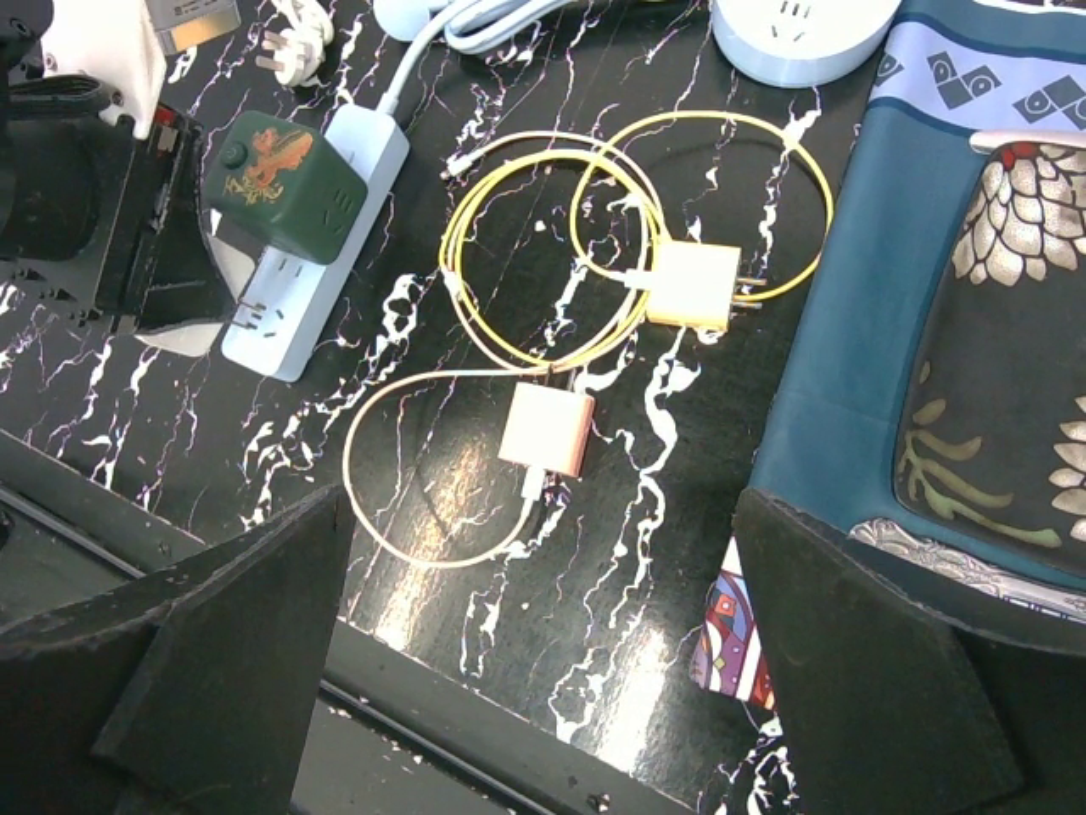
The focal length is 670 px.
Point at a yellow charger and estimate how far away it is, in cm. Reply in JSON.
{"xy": [696, 286], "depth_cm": 34.0}
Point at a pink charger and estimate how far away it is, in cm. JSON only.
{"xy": [545, 433], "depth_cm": 34.6}
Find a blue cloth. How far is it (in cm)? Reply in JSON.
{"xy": [867, 340], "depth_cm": 33.6}
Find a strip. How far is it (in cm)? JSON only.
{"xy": [280, 331], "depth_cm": 39.0}
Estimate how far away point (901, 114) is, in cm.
34.8
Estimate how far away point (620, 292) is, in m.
0.378
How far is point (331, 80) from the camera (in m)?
0.448
